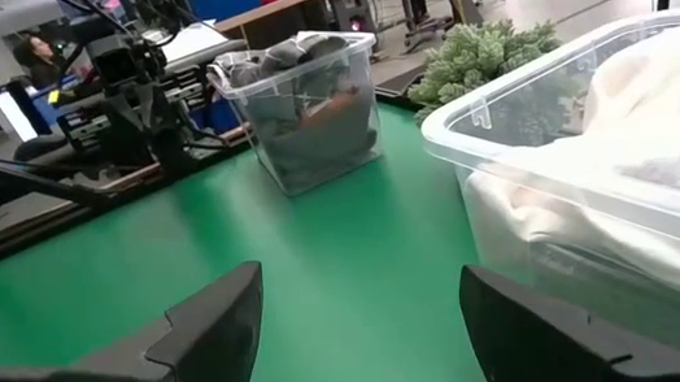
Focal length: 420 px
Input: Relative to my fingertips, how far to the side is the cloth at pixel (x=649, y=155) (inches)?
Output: Estimate: 4.1 in right.
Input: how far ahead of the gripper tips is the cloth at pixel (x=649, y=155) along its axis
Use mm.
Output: Estimated 47 mm.
